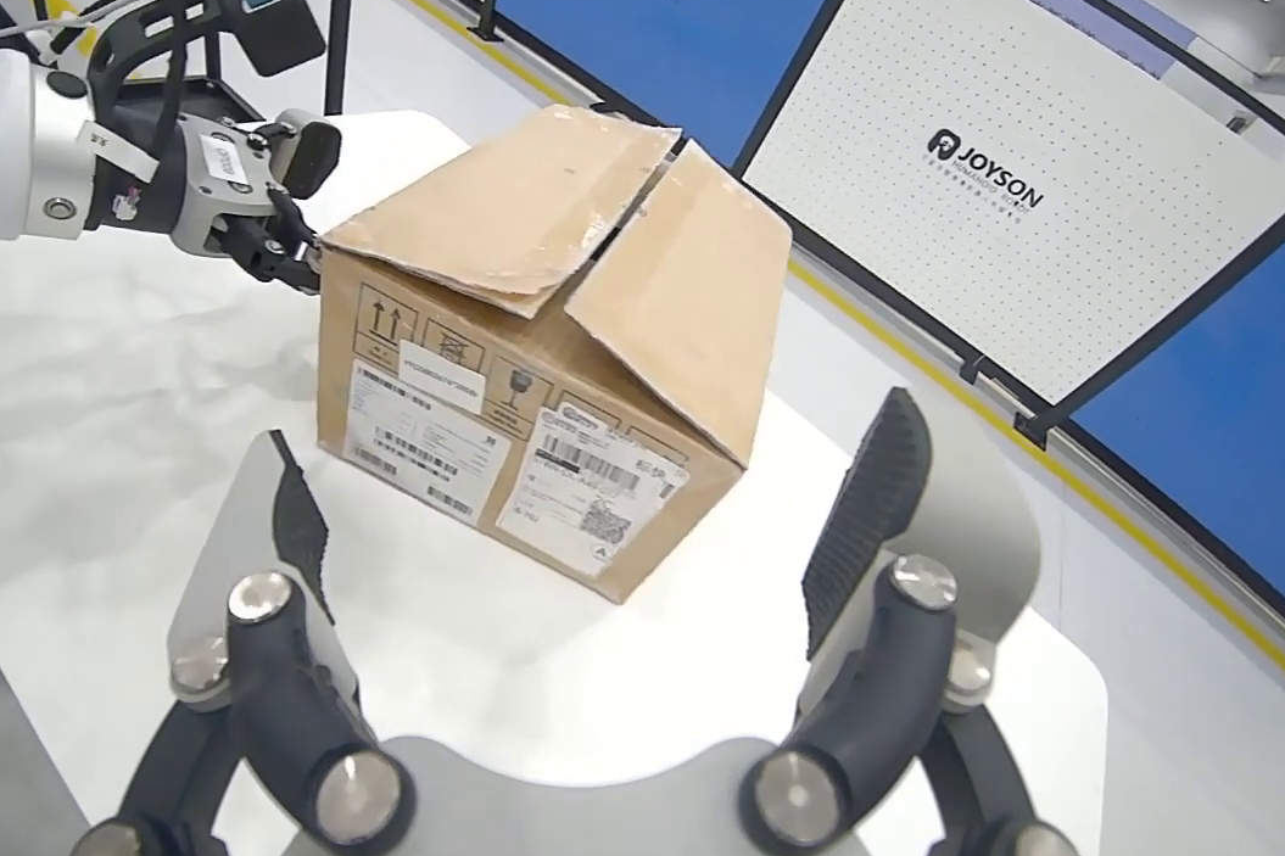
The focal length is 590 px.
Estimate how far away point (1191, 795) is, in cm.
122.9
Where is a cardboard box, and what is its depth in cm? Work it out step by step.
Pixel: (549, 329)
Opposite edges: (355, 216), (755, 424)
Apparent size = √((755 − 355)² + (424 − 216)²) = 451 px
True size ≈ 23.1 cm
Distance from the camera = focal length × true size ÷ apparent size = 590 × 23.1 ÷ 451 = 30.2 cm
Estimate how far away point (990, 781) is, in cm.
7.5
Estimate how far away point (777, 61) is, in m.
2.123
